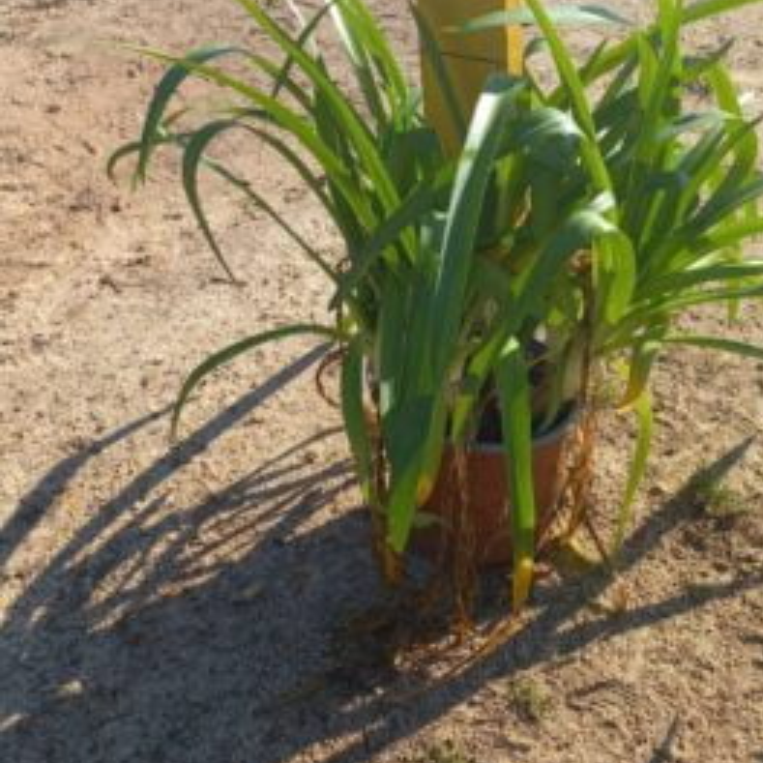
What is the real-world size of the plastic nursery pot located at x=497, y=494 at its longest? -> 0.25 m.
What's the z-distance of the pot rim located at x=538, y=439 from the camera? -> 2.15 m.
